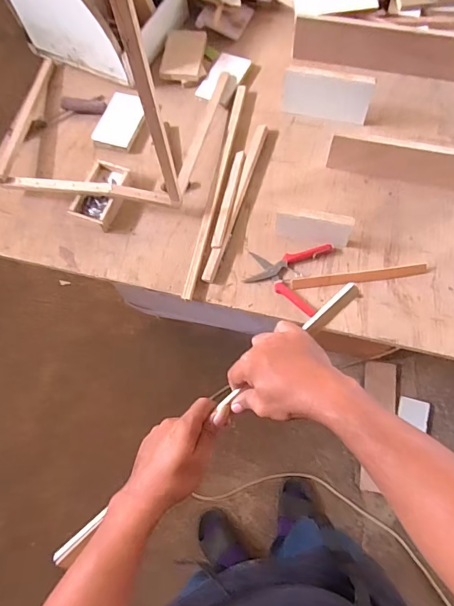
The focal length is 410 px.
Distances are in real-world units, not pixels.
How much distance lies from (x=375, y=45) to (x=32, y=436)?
5.011 ft

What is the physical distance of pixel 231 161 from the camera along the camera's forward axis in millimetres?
889

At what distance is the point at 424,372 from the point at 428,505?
3.924ft

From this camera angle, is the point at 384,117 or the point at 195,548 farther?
the point at 195,548

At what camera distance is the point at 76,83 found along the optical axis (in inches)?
39.15

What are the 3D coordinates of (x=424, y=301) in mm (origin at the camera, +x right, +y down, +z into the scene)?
(373, -4, 776)

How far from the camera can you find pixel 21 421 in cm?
142.9

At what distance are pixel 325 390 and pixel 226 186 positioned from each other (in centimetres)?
56.9

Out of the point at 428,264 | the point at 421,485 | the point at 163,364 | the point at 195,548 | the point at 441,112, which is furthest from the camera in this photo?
the point at 163,364

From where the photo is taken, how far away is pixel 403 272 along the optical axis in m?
0.785

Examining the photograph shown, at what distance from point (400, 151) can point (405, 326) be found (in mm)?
345

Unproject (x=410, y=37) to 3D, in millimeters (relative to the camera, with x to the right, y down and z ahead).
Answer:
(407, -588, 911)

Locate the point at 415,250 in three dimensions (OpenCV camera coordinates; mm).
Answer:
(371, -104, 808)

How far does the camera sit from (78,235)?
2.808ft

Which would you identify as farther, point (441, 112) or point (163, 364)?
point (163, 364)

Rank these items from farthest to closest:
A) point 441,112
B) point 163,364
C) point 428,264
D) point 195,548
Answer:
point 163,364, point 195,548, point 441,112, point 428,264

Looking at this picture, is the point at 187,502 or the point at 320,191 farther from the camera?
the point at 187,502

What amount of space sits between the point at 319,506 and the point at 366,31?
4.272 feet

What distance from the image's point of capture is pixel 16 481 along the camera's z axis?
4.472 ft

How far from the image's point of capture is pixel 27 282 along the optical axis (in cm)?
153.9

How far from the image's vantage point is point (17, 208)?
88.0cm

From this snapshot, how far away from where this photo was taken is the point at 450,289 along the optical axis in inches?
30.45

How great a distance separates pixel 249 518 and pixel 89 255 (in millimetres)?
956
